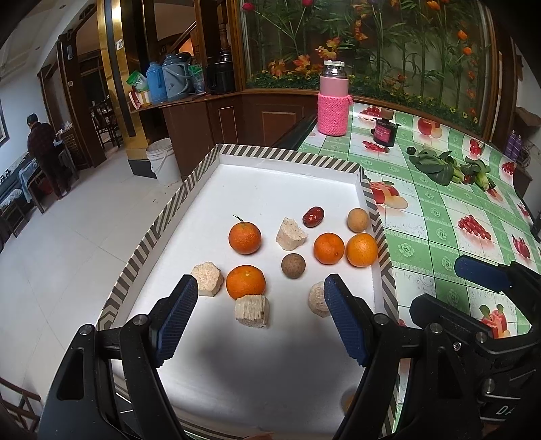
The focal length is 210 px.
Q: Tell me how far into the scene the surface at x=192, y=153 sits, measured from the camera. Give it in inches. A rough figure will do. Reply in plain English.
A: 59 inches from the camera.
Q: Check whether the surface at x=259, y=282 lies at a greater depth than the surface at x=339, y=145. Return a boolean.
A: false
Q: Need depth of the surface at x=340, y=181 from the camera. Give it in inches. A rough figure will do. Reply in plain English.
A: I'd estimate 12 inches.
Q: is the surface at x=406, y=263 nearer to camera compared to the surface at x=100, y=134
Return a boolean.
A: true
